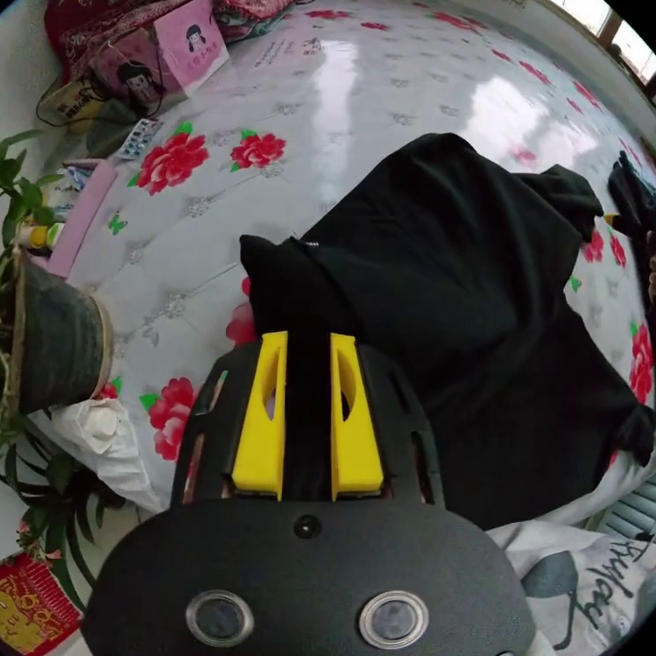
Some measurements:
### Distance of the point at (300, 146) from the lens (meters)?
0.277 meters

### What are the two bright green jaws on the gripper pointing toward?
The jaws are actually yellow, and they point toward a piece of black fabric.

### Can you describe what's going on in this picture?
A gripper reaches toward a dark garment spread over a glossy floral cover. Leafy plants, one of them in a dark pot, stand along the left edge, with pink bags and patterned cloth near the top left. Light from a window at the upper right reflects off the cover.

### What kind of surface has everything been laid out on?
It's a broad, shiny pale cover, printed with red flowers and green leaves.

